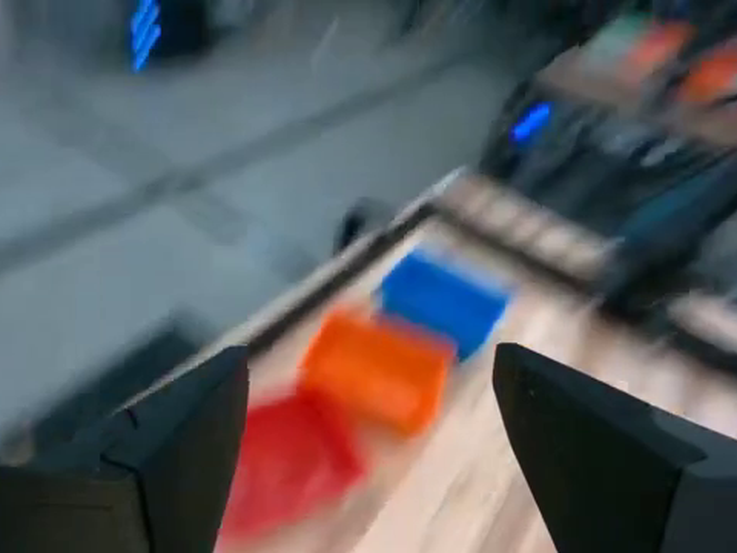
Along the camera's viewing axis, the spot at (381, 343) is 63 centimeters out.
The spot at (83, 304) lies at roughly 166 centimeters from the camera.
From the viewpoint of this photo, the spot at (453, 57) is 487 centimeters away.
Between the spot at (453, 57) and the spot at (82, 52), the distance is 329 centimeters.
